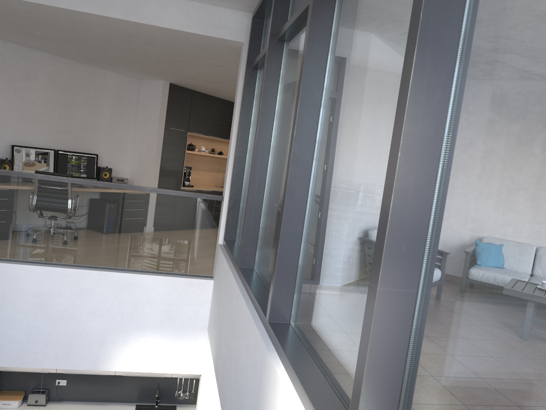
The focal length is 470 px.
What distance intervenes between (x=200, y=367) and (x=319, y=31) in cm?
391

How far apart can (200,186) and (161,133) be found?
1.84 meters

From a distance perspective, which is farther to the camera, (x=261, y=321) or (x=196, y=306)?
(x=196, y=306)

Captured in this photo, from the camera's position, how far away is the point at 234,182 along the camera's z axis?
16.2 ft

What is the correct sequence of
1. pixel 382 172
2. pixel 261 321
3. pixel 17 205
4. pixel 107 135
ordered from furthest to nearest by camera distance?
pixel 107 135 → pixel 17 205 → pixel 261 321 → pixel 382 172

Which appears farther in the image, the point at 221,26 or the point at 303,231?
the point at 221,26

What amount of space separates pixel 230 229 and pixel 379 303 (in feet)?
12.2

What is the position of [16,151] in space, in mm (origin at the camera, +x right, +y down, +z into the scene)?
(-3674, -759, 6767)

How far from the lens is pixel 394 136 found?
1.32 meters

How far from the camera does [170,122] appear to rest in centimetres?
854

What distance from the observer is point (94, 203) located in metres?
4.82

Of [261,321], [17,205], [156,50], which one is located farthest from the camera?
[156,50]

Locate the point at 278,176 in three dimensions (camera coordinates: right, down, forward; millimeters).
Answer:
(39, -200, 3318)

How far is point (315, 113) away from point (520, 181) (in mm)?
1580

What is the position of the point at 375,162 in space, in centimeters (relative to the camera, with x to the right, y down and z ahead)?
(38, -16, 174)

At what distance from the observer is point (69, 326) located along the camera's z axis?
4.81 meters

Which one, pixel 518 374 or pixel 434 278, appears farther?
pixel 434 278

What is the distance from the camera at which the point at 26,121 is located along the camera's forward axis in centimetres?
699

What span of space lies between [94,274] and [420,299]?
415 centimetres

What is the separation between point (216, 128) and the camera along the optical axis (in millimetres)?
9613

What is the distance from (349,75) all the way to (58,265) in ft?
12.7

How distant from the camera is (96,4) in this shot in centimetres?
453

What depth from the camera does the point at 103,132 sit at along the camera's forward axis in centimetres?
811
